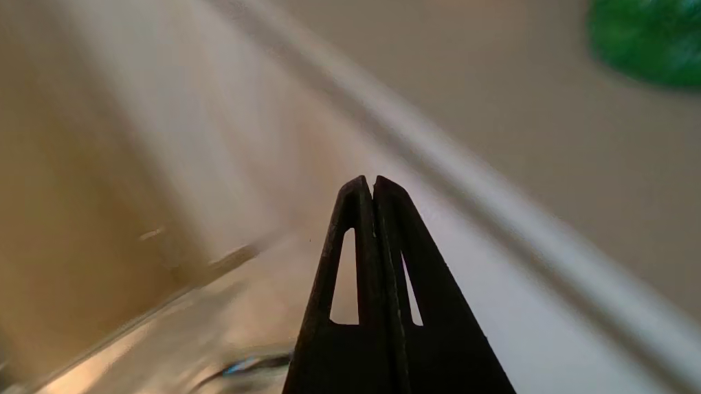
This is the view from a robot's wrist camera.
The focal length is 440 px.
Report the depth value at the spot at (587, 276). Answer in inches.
It's 7.5 in away.
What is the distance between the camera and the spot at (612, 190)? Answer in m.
Close to 0.214 m.
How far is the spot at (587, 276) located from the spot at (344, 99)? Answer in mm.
Around 164 mm.
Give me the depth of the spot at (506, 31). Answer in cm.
Roughly 30.0 cm from the viewpoint.
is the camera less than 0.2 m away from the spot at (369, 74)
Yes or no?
no
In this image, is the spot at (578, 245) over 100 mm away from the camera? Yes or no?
yes
